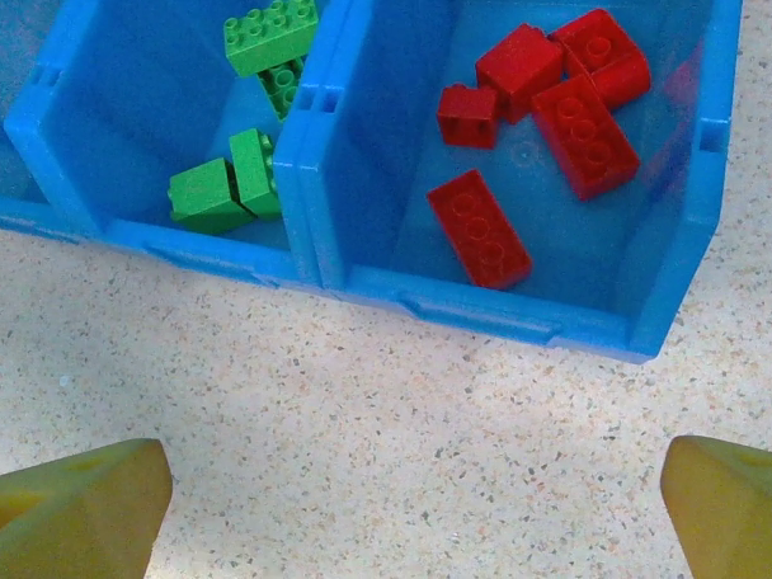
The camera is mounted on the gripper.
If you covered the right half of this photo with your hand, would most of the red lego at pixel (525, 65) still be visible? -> No
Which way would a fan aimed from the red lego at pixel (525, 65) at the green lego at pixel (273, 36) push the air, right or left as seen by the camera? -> Left
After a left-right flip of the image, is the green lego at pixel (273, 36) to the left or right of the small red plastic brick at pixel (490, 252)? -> Right
